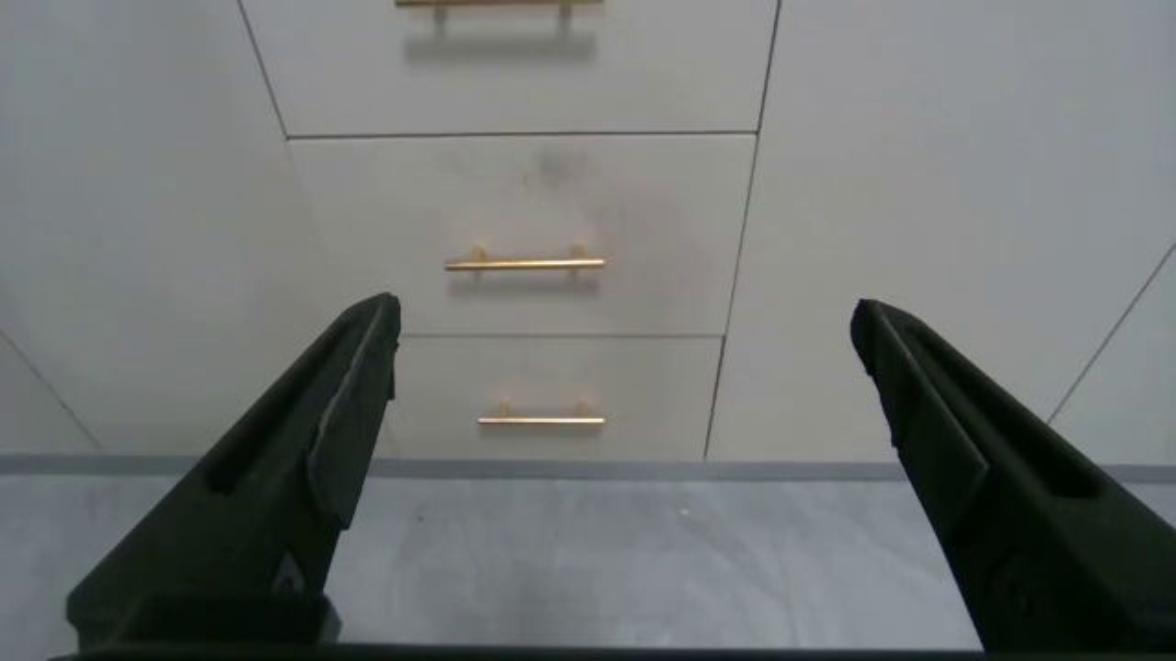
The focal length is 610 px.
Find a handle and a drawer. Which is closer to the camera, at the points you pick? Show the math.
Handle: at (577, 263), depth ~ 60.8 cm
Drawer: at (621, 65), depth ~ 49.8 cm
Comparison: 49.8 < 60.8
Closer to the camera: drawer
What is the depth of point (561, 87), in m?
0.508
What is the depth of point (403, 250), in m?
0.617
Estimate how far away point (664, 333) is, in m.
0.696
